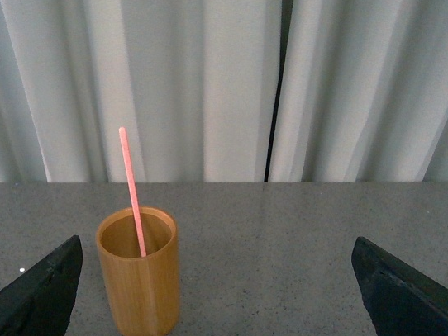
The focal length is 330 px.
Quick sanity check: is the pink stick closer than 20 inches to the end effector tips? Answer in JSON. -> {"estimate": true}
